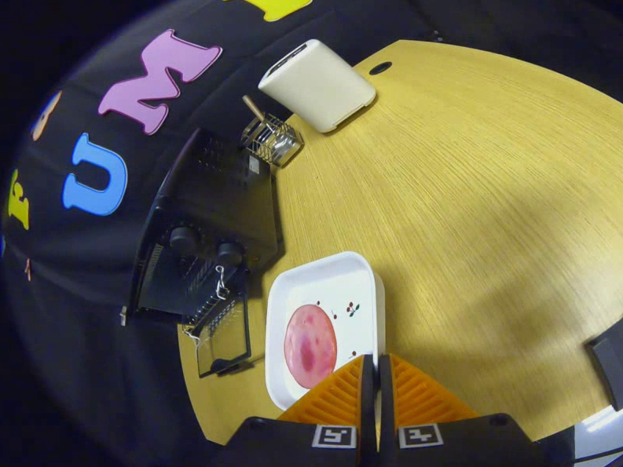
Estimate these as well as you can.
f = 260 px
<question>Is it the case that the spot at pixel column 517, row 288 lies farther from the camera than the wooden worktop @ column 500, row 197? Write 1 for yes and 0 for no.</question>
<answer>0</answer>
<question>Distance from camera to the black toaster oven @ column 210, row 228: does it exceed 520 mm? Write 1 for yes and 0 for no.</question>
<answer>0</answer>
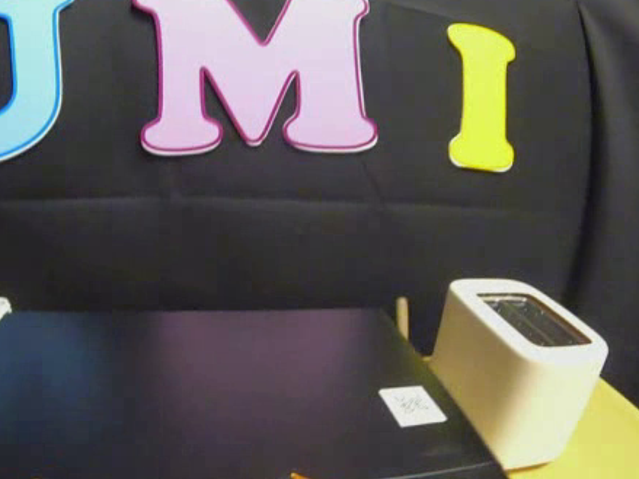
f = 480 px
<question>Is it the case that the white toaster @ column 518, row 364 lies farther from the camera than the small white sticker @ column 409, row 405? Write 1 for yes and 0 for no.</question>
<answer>1</answer>
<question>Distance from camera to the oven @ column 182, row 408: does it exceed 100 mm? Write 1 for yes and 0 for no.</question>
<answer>1</answer>
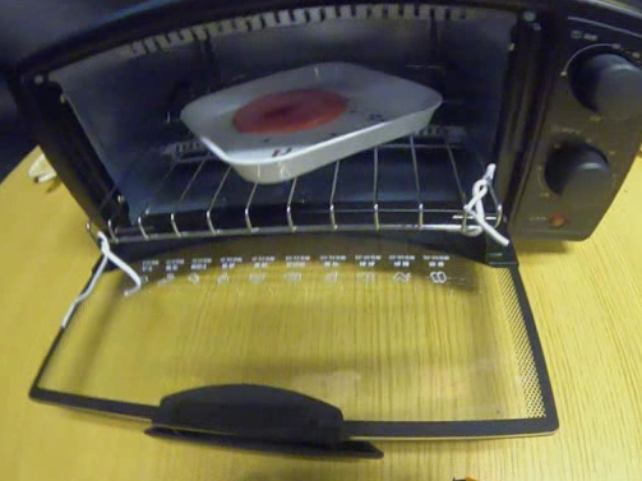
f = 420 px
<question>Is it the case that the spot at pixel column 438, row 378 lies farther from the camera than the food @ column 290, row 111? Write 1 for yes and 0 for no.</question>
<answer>0</answer>
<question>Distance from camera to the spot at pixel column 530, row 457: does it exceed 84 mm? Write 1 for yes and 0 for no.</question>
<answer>1</answer>
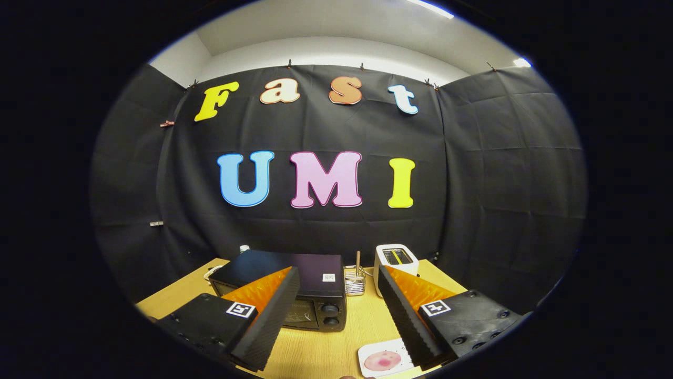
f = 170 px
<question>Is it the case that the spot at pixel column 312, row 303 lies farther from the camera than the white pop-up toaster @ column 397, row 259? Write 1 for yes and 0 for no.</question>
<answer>0</answer>
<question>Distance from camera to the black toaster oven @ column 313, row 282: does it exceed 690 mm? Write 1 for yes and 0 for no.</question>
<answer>0</answer>
